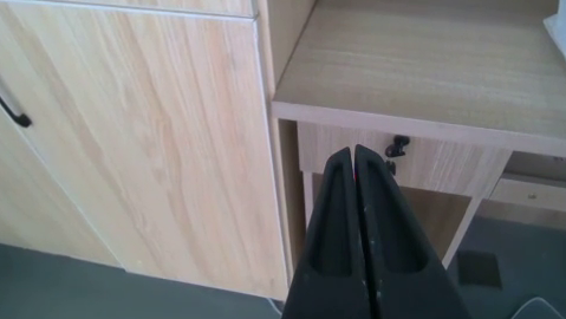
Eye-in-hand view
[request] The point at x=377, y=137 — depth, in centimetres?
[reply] 53.0 centimetres
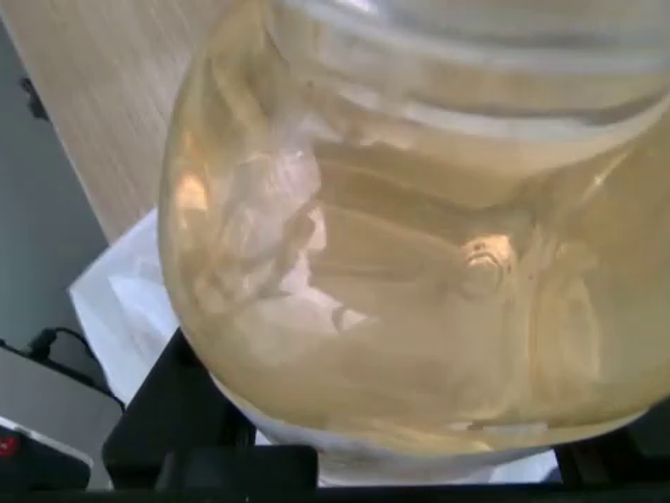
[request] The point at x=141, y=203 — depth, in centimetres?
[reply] 35.4 centimetres
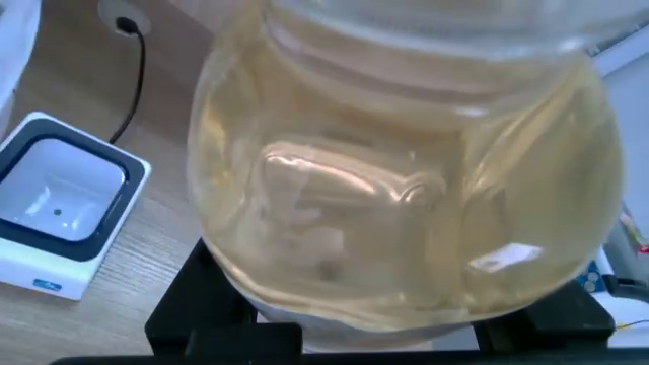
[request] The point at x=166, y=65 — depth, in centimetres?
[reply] 41.9 centimetres
